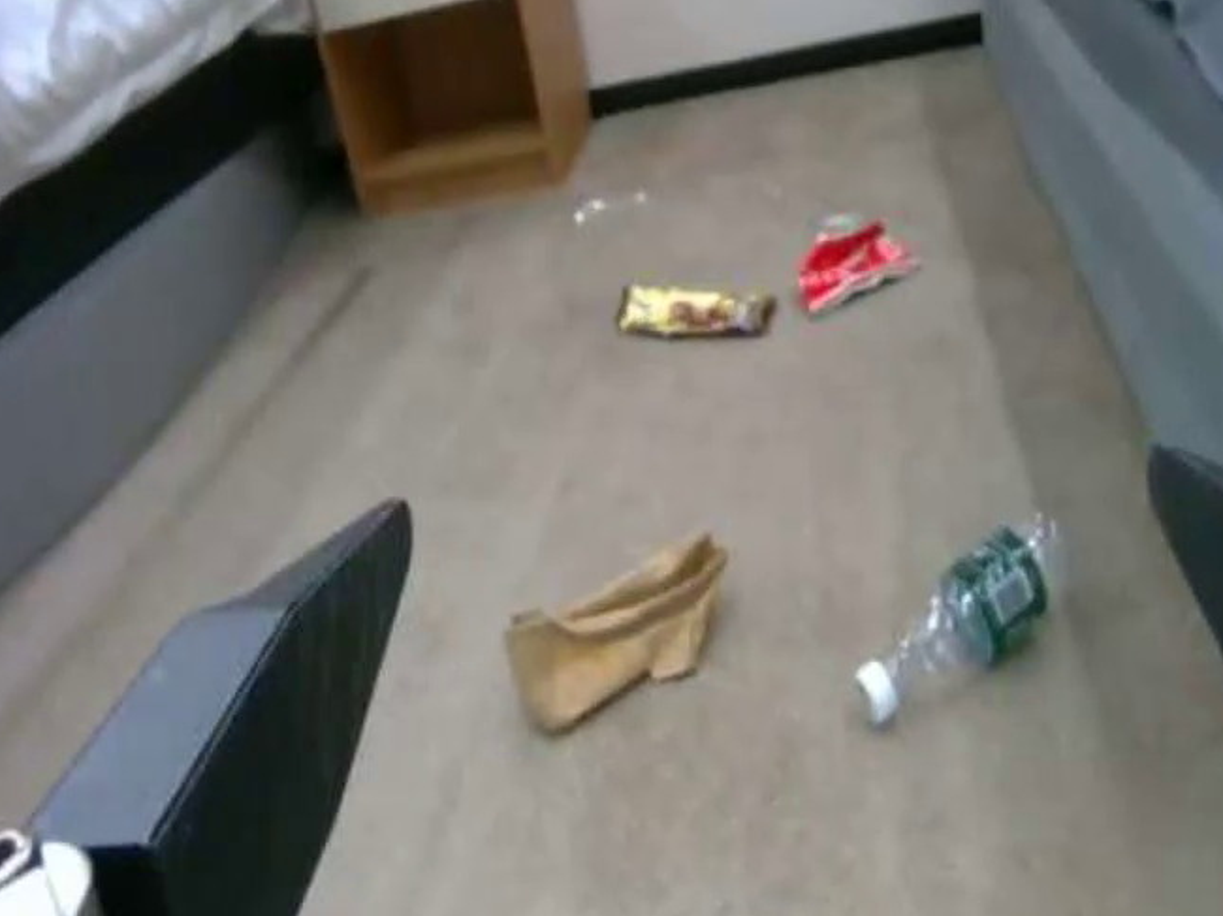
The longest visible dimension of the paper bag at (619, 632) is 6.8 in.
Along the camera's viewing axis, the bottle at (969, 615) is 26.3 in out.
